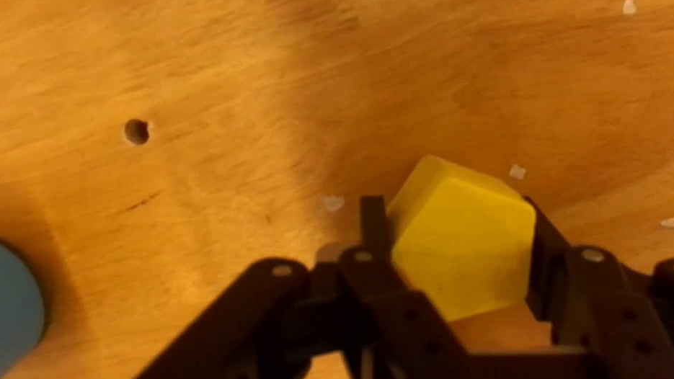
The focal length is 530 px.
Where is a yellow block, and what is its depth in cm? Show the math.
Location: (468, 246)
Edge pixels: (393, 232), (531, 249)
Apparent span = sqrt((531 - 393)^2 + (249 - 232)^2) = 139 px
Actual span: about 3.7 cm
Depth = focal length * actual span / apparent span = 530 * 3.7 / 139 = 14.1 cm
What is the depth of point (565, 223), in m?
0.167
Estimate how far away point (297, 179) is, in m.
0.178
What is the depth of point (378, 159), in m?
0.173
